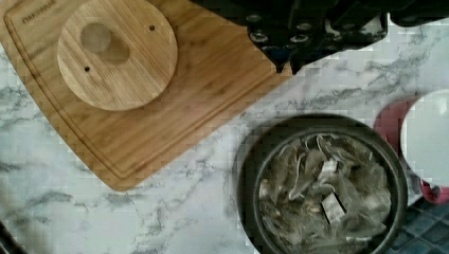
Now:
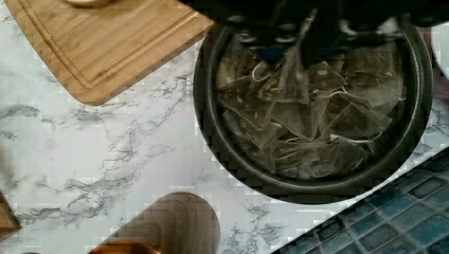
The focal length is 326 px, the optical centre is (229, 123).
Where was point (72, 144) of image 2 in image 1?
[105, 224]
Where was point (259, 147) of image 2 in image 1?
[293, 244]
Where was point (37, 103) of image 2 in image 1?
[69, 189]
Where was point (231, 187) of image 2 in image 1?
[247, 250]
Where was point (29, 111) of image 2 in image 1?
[62, 197]
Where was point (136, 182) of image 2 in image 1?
[165, 252]
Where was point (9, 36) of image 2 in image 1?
[39, 131]
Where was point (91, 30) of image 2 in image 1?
[122, 127]
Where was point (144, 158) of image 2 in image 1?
[171, 230]
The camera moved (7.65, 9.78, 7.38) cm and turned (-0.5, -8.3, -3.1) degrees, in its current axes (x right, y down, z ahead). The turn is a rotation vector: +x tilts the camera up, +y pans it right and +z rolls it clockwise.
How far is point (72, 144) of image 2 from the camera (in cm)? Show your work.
In image 1: (105, 224)
Lens distortion: small
Corrected for the turn = (105, 224) rotated by (0.5, 8.3, 3.1) degrees = (152, 211)
Parallax in x = 152 - 72 = 80 px
Pixels from centre = 152 - 229 = -77 px
Depth = (focal length * move right - pixels from centre * move ahead) / parallax = (326 * 7.65 - (-77) * 7.38) / 80 = (2493.9 - (-568.26)) / 80 = 3062.16 / 80 = 38.3 cm
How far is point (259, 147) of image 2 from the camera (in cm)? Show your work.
In image 1: (293, 244)
Lens distortion: small
Corrected for the turn = (293, 244) rotated by (0.5, 8.3, 3.1) degrees = (337, 250)
Parallax in y = 250 - 147 = 103 px
Pixels from centre = 250 - 123 = 127 px
Depth = (focal length * move down - pixels from centre * move ahead) / parallax = (326 * 9.78 - 127 * 7.38) / 103 = (3188.28 - 937.26) / 103 = 2251.02 / 103 = 21.9 cm
